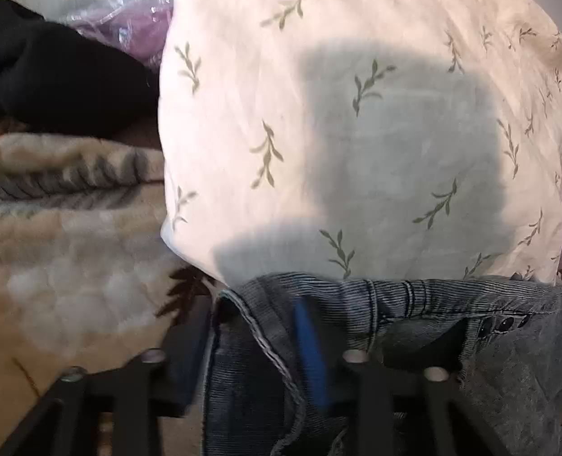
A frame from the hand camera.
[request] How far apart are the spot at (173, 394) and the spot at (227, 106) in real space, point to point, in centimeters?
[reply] about 10.4 cm
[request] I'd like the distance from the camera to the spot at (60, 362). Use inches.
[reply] about 4.2 in
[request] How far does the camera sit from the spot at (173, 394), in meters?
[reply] about 0.057 m
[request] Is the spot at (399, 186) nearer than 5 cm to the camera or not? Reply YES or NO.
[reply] NO
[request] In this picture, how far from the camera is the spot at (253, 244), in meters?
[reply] about 0.124 m
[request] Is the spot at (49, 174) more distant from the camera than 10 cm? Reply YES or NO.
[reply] YES
